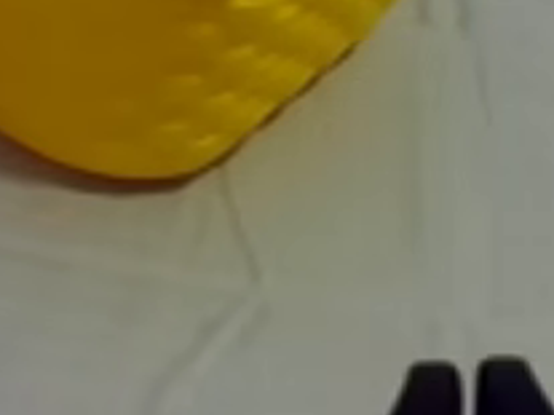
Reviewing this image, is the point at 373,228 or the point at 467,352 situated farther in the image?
the point at 373,228

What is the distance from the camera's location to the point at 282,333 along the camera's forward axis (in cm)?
35.5

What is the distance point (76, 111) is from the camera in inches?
14.02

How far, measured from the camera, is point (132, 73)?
337 mm

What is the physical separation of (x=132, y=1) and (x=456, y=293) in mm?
161

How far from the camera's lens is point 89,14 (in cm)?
32.0

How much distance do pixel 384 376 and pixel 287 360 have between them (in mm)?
33

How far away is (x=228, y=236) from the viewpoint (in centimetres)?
38.5

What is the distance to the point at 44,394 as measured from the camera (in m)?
0.323

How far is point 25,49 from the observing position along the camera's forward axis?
0.344m

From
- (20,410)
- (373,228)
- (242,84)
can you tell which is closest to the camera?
(20,410)

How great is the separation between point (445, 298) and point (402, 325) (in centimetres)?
2.3

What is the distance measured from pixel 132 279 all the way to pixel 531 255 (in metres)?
0.155

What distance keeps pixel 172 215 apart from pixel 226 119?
4.5 cm

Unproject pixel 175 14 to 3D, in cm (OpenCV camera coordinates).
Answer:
(-3.2, -5.9, 31.3)

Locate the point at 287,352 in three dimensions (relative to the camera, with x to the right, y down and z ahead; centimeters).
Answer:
(0.3, 4.9, 35.0)

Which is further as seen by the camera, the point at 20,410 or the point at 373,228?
the point at 373,228

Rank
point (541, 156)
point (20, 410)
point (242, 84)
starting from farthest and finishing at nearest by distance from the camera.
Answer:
1. point (541, 156)
2. point (242, 84)
3. point (20, 410)

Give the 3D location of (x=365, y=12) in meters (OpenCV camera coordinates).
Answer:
(0.034, -0.076, 0.399)

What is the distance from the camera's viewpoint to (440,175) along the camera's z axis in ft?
1.403

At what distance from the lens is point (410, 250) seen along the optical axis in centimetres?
39.3

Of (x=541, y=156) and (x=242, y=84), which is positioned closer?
(x=242, y=84)

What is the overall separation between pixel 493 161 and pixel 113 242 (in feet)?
0.552
